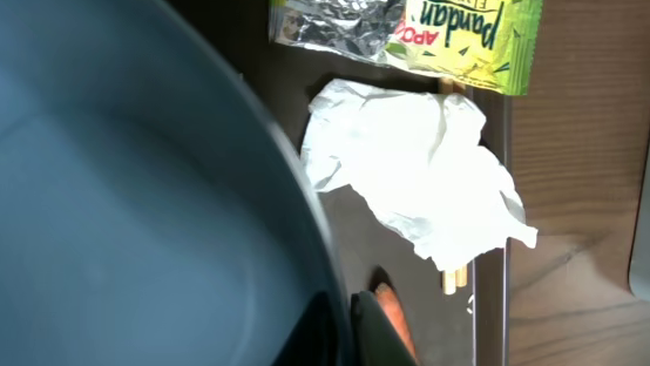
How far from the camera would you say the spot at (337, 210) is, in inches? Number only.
7.8

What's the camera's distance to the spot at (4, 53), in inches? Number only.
4.5

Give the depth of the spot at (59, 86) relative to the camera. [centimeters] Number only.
12.0

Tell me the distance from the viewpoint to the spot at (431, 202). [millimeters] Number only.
190

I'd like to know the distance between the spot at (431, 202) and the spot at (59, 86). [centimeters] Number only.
15.8

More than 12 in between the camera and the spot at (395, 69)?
No

